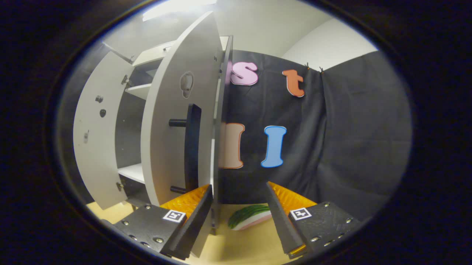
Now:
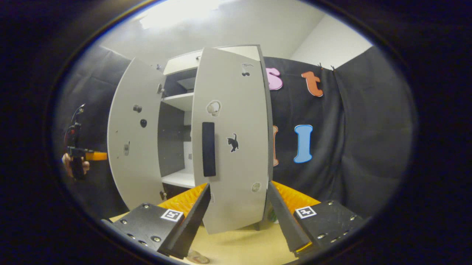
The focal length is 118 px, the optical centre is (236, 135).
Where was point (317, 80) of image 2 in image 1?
[299, 79]
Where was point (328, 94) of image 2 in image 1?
[310, 96]
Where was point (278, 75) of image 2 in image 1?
[254, 70]
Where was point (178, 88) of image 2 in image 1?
[146, 78]
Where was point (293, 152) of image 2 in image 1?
[261, 155]
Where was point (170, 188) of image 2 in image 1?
[128, 181]
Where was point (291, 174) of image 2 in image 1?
[257, 179]
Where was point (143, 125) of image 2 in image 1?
[102, 115]
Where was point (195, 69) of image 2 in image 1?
[160, 59]
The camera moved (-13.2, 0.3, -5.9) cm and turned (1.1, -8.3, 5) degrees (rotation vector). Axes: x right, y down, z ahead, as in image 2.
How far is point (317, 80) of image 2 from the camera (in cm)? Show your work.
Match in image 1: (299, 79)
Lens distortion: too large to triangulate
Estimated depth ≈ 74.4 cm
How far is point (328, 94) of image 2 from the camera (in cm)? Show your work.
Match in image 1: (310, 96)
Lens distortion: too large to triangulate
Estimated depth ≈ 73.1 cm
